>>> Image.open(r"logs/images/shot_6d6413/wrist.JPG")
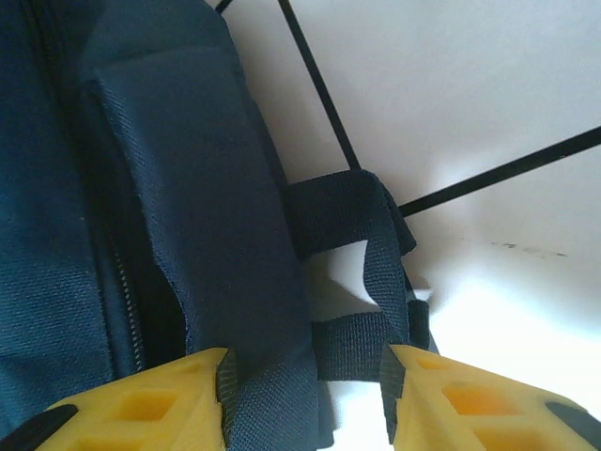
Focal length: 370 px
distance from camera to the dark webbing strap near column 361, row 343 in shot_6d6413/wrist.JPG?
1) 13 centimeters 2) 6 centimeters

1

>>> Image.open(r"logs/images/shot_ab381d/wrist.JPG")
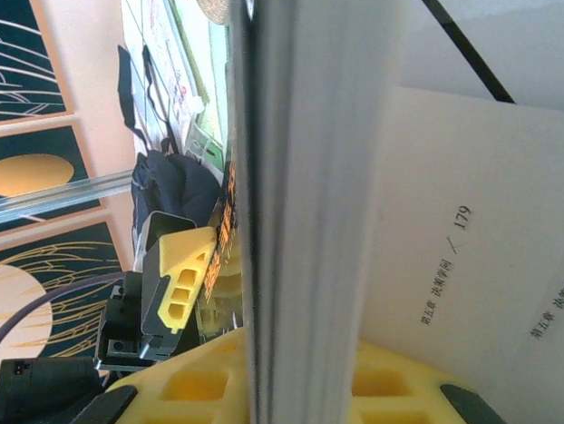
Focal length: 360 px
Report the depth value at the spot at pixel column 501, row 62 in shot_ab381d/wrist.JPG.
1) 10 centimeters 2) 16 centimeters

1

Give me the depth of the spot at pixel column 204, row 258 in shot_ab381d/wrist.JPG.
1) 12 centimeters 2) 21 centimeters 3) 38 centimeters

2

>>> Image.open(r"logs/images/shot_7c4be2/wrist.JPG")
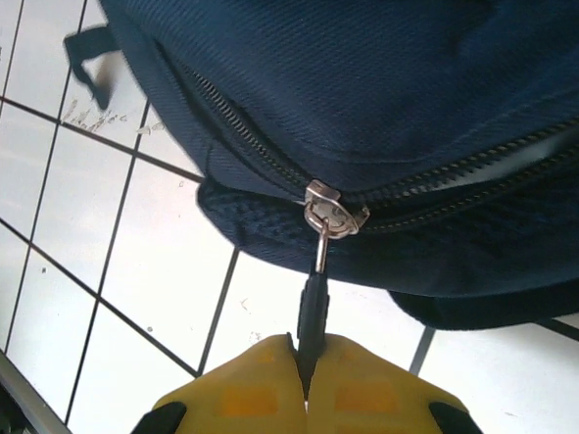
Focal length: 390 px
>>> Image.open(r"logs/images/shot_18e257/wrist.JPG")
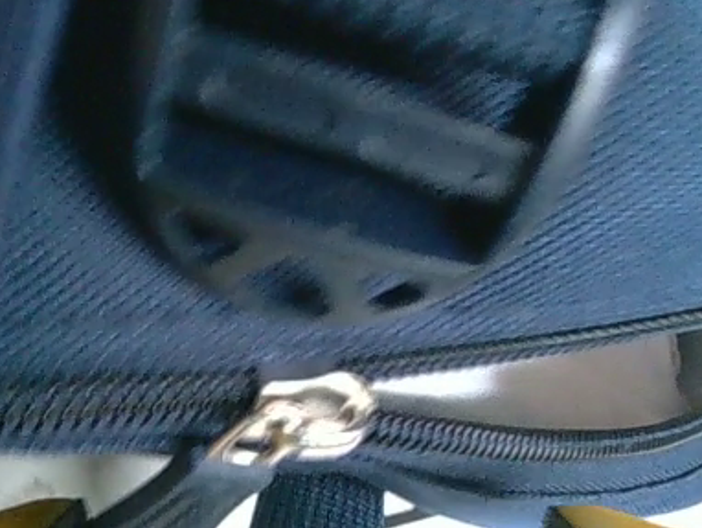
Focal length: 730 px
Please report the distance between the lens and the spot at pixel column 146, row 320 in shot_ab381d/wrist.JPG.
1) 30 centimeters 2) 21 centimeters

2

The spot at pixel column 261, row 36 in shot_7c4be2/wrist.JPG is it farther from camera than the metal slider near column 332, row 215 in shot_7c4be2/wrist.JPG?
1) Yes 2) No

2

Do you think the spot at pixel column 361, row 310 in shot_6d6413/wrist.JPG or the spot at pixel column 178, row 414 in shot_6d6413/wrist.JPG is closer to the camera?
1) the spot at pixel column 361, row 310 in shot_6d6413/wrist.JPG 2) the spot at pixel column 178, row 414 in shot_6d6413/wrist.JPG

2

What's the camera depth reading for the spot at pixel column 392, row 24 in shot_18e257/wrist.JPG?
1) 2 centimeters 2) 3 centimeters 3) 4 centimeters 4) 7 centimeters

4

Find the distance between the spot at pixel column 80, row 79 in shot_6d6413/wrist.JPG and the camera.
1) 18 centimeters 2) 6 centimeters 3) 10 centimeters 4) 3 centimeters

3

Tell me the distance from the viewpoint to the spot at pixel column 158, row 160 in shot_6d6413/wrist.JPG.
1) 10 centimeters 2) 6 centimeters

1

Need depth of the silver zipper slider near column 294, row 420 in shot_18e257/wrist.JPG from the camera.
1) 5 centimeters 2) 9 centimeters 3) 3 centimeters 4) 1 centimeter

2

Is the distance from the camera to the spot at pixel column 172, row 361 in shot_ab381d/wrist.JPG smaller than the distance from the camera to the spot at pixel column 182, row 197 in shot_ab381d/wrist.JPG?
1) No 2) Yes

2

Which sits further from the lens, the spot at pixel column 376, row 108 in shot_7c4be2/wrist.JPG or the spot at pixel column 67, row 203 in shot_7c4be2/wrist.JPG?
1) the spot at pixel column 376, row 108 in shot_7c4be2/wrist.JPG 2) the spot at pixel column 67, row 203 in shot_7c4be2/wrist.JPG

2

